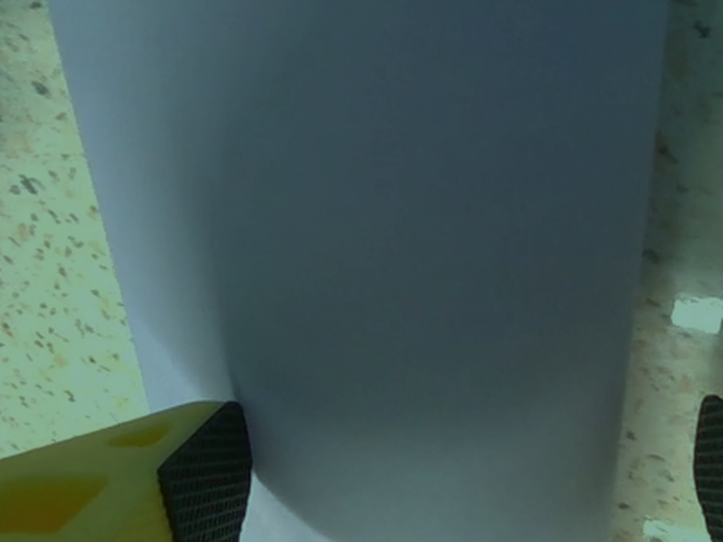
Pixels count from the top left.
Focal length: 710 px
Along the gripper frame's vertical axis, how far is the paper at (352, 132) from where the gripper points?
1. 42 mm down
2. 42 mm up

2.

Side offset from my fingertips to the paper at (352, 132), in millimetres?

13 mm to the left

